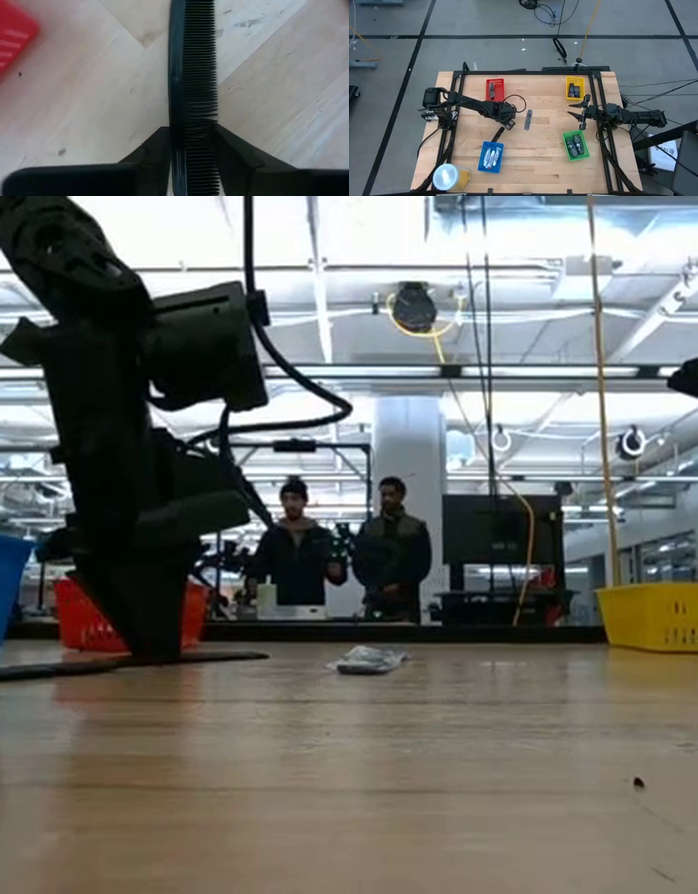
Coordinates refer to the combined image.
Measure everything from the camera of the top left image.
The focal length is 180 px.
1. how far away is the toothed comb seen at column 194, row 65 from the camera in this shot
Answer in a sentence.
The distance between the lens and the toothed comb seen at column 194, row 65 is 9.5 centimeters.
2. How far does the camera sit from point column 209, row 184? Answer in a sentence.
Judging by eye, point column 209, row 184 is 9.9 centimeters from the camera.
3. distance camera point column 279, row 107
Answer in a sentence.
Point column 279, row 107 has a depth from the camera of 9.7 centimeters.
